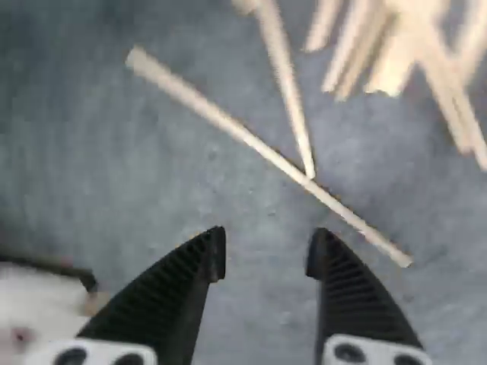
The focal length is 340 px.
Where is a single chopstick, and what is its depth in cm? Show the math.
Location: (259, 147)
Edge pixels: (128, 53), (409, 265)
Size in pixels = sqrt((409 - 128)^2 + (265 - 53)^2) = 352 px
True size: about 19.8 cm
Distance = focal length * true size / size in pixels = 340 * 19.8 / 352 = 19.1 cm
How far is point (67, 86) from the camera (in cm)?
16.7
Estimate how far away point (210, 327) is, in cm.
24.0
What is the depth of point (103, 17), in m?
0.154
